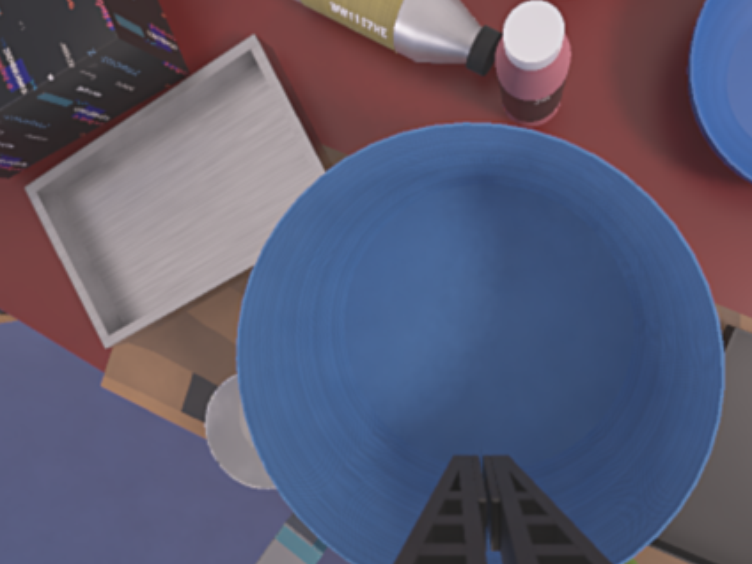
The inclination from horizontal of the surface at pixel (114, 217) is 0°.
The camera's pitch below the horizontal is 73°.
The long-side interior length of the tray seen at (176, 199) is 0.217 metres.
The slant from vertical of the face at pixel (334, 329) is 14°.
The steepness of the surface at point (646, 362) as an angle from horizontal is 78°.
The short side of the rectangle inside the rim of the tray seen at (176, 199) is 0.132 metres.
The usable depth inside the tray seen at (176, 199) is 0.021 metres.
